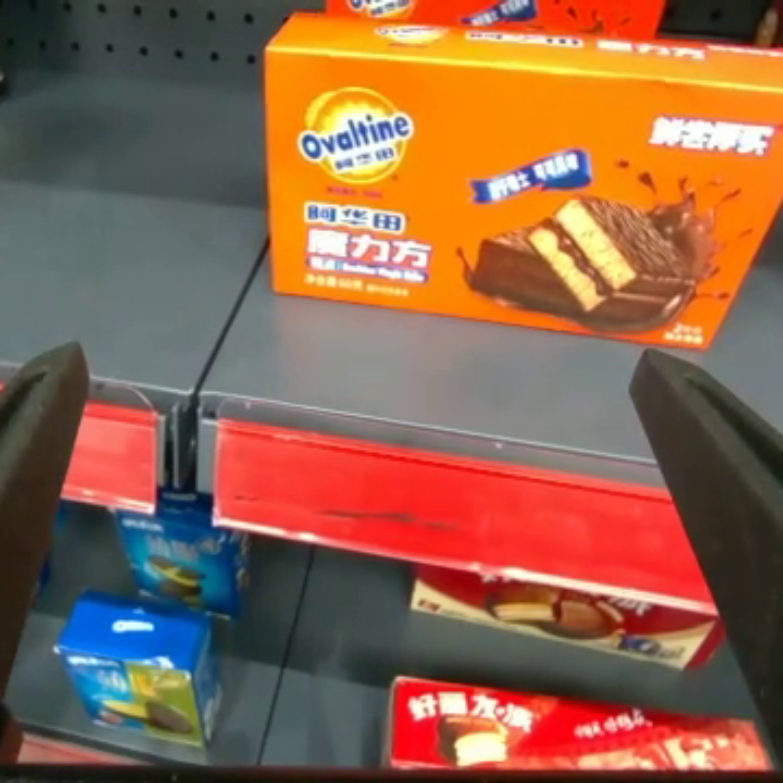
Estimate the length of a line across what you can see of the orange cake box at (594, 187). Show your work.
Physical size ≈ 16.5 cm
Opposite edges: (269, 164), (781, 201)
Apparent size = √((781 − 269)² + (201 − 164)²) = 513 px
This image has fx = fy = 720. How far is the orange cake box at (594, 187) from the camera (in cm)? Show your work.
Distance = focal length × physical size / apparent size = 720 × 16.5 / 513 = 23.2 cm
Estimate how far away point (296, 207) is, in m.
0.258
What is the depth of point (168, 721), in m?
0.497
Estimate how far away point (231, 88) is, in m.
0.451
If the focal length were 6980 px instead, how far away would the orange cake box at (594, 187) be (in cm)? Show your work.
Distance = focal length × physical size / apparent size = 6980 × 16.5 / 513 = 224.5 cm
